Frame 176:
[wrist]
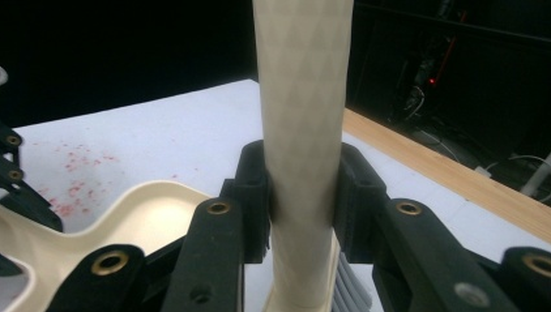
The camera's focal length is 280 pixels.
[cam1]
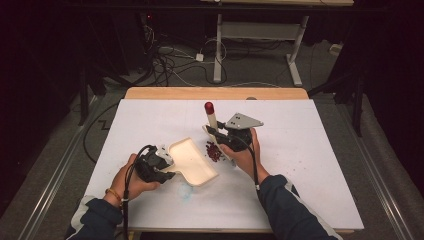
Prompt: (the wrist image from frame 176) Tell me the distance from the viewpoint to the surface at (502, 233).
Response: The surface at (502, 233) has a depth from the camera of 261 millimeters.

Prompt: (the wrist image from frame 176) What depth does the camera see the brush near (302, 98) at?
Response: From where the picture was taken, the brush near (302, 98) is about 70 millimeters away.

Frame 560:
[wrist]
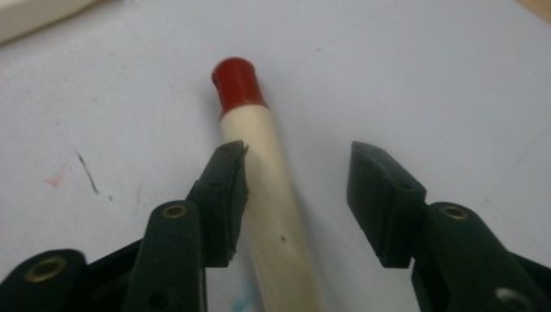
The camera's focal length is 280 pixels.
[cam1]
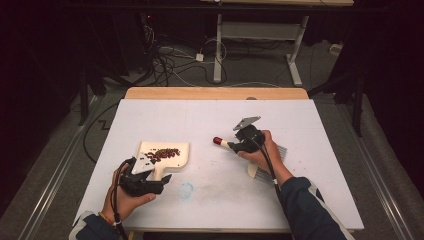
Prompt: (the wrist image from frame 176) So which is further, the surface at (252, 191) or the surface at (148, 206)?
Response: Between the surface at (252, 191) and the surface at (148, 206), the greater distance from the camera belongs to the surface at (148, 206).

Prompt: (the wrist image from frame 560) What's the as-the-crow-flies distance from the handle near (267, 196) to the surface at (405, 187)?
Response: Measured point to point, the handle near (267, 196) and the surface at (405, 187) are 44 millimeters apart.

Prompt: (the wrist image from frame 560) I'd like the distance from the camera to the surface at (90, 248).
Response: The range from the camera to the surface at (90, 248) is 115 millimeters.

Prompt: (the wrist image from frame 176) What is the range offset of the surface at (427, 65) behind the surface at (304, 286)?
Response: The surface at (427, 65) sits deeper in the scene than the surface at (304, 286), by 1567 millimeters.

